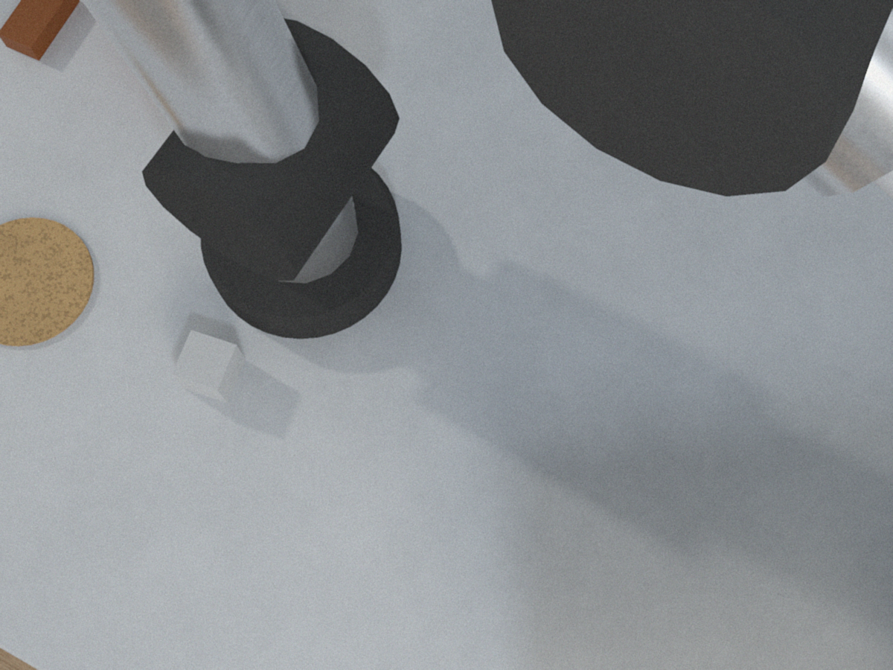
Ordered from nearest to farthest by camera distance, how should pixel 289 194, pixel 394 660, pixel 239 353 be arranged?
pixel 289 194 < pixel 394 660 < pixel 239 353

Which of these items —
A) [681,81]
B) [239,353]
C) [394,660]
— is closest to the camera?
[681,81]

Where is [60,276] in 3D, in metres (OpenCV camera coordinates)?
(-0.263, -0.040, 0.748)

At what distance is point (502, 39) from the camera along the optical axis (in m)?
0.321

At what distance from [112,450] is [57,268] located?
0.444 ft

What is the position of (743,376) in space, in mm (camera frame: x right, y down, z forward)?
(196, 27, 724)

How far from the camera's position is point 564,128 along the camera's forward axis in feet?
2.577

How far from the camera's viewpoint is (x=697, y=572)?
0.683 meters

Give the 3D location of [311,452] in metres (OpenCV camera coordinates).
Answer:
(-0.088, 0.076, 0.710)

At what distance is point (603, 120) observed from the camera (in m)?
0.329

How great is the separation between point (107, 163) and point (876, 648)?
603 millimetres

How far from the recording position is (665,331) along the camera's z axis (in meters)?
0.735

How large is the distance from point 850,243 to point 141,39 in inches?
19.59

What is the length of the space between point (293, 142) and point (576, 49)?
0.291 metres

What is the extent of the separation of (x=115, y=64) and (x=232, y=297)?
22.6 cm

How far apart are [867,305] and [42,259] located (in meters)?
0.562

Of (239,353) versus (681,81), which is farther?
(239,353)

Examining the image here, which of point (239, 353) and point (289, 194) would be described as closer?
point (289, 194)

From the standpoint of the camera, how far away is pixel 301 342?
0.735 m

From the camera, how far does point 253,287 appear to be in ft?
2.331

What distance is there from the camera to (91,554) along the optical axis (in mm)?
690

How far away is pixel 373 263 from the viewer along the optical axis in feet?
2.346

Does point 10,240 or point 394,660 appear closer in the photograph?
point 394,660
